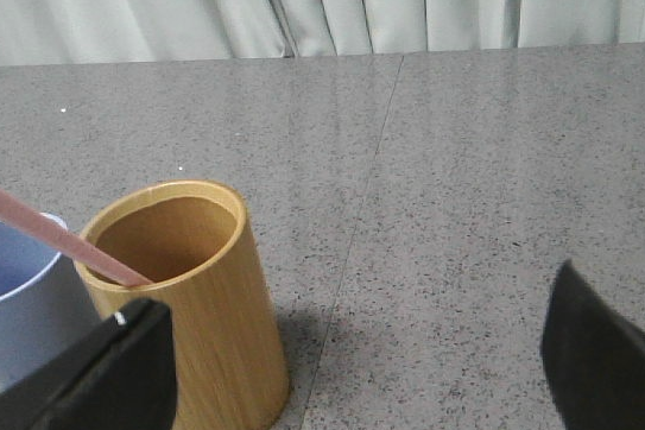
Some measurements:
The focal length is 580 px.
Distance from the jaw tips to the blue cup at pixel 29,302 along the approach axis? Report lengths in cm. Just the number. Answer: 15.9
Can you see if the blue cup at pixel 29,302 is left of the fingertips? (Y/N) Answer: Y.
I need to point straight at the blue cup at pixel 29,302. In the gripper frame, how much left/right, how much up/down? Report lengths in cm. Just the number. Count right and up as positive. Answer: [-16.4, -9.5]
